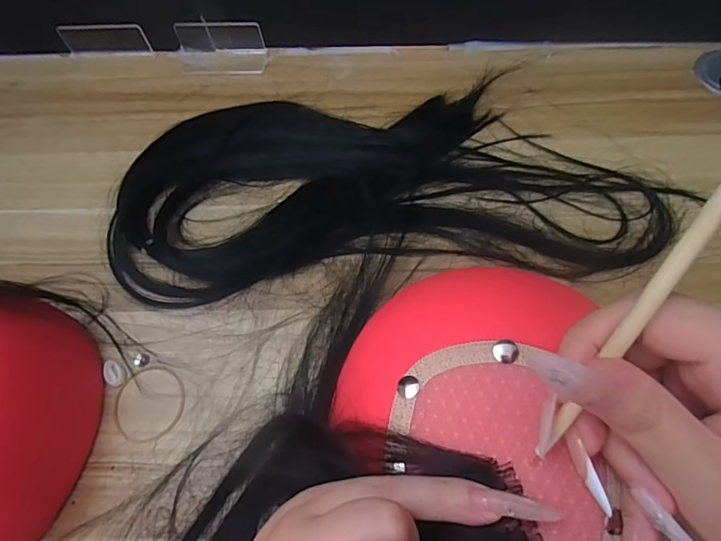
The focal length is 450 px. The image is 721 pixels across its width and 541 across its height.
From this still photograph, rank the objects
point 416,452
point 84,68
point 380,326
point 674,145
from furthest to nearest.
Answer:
point 84,68, point 674,145, point 380,326, point 416,452

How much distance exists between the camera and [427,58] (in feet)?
1.394

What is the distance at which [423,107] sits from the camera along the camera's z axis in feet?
1.308

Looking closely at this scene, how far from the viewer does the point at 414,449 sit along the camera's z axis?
0.565ft

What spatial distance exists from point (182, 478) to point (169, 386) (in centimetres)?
5.9

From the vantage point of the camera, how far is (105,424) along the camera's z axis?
29.4cm

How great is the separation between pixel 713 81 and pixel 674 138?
3.61 inches

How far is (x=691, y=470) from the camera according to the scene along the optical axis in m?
0.128

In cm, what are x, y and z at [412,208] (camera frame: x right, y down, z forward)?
(4.0, -4.8, 34.7)

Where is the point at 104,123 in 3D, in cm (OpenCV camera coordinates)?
(-23.3, -13.4, 41.6)

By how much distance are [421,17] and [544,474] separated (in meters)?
0.680

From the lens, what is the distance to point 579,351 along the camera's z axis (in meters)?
0.144

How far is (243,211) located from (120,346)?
131mm

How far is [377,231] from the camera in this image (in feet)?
1.110

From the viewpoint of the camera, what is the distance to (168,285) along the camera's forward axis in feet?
1.090

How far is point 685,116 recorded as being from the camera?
0.374 metres

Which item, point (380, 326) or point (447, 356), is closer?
point (447, 356)

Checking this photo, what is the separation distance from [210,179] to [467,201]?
0.691 feet

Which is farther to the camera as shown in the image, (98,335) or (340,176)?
(340,176)

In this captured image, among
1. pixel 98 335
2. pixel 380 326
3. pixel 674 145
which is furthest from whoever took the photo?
pixel 674 145

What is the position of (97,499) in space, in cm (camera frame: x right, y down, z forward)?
(-15.8, 13.7, 27.4)

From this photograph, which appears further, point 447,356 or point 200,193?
point 200,193

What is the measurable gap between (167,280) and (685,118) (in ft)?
1.429
